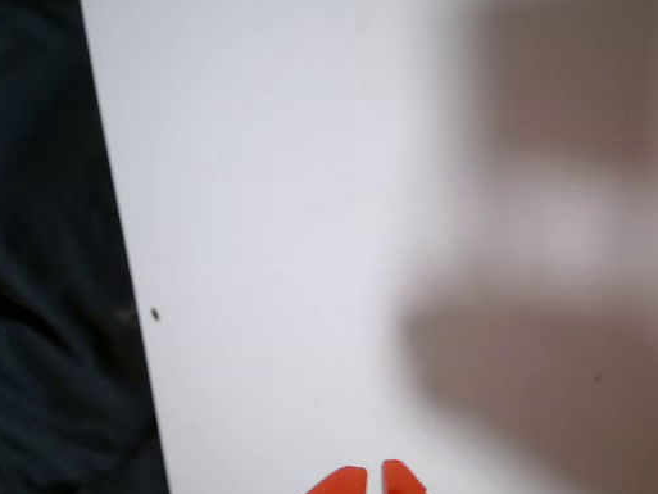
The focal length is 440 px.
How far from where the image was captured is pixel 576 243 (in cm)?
10.6

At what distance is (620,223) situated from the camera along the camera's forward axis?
0.10 metres

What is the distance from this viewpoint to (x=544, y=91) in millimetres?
100

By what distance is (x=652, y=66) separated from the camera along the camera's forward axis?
0.09 metres

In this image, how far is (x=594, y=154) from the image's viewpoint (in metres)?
0.10

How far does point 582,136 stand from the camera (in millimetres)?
98

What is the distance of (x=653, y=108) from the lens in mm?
89

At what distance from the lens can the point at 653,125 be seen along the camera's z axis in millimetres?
90
